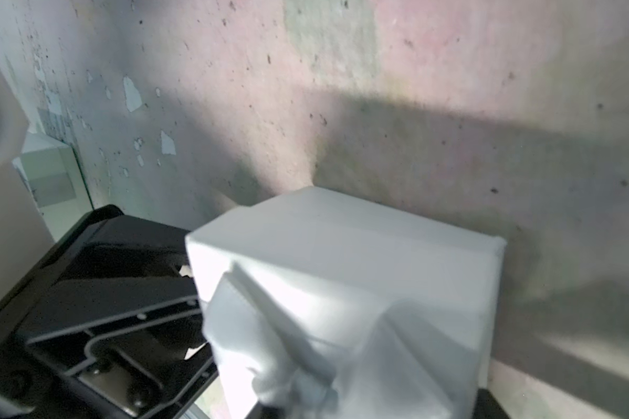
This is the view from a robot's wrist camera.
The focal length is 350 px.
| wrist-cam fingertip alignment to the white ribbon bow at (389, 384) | right: 0.2 inches, up: 1.0 inches |
